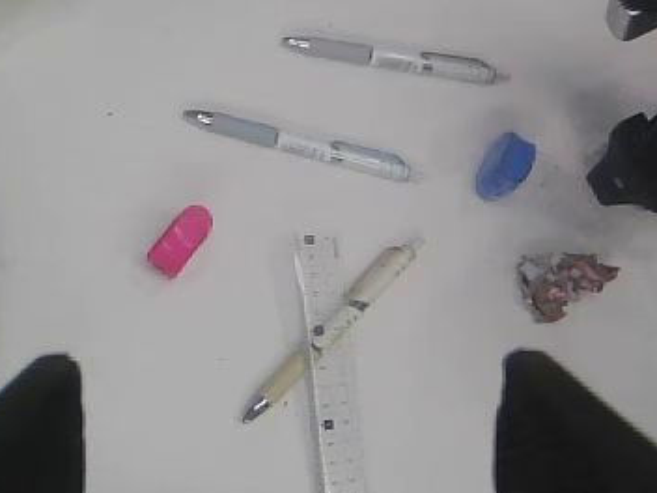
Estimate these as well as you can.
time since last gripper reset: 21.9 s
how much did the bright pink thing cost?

i can't tell its price from a photo.

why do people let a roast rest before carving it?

resting helps the meat hold onto its juices when it's cut.

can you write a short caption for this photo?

a few pens, a ruler and some small colourful objects scattered on a white surface.

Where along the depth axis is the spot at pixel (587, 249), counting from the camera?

0.579 m

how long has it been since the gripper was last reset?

21.9 s

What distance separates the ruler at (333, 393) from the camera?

0.504 m

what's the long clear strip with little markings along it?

a ruler

